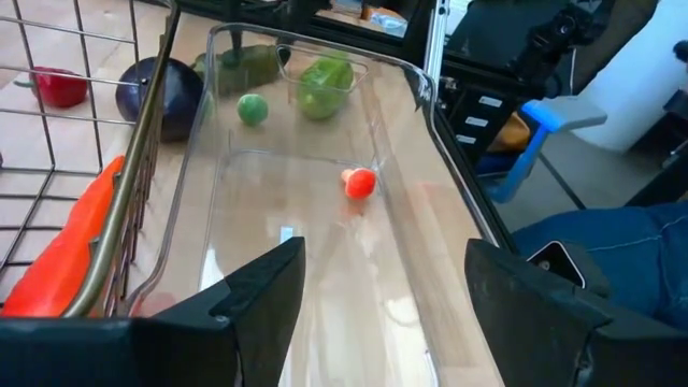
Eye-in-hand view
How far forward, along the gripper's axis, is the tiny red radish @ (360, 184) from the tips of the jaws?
18.9 cm ahead.

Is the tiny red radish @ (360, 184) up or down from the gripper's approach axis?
The gripper should go down.

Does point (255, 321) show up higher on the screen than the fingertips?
No.

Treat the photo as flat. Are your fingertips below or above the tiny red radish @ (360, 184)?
The fingertips appear below the tiny red radish @ (360, 184) in the photo.

